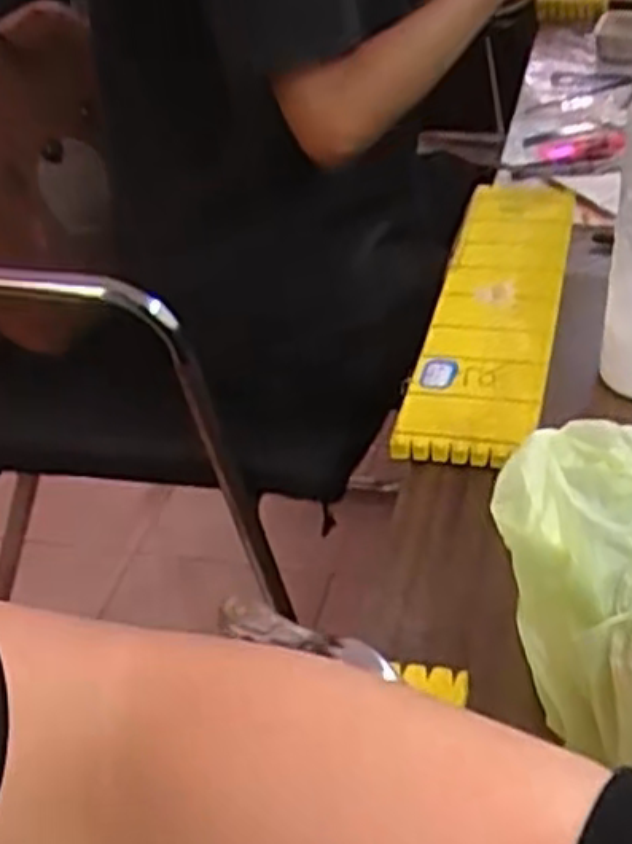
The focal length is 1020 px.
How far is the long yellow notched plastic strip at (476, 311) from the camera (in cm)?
72.2
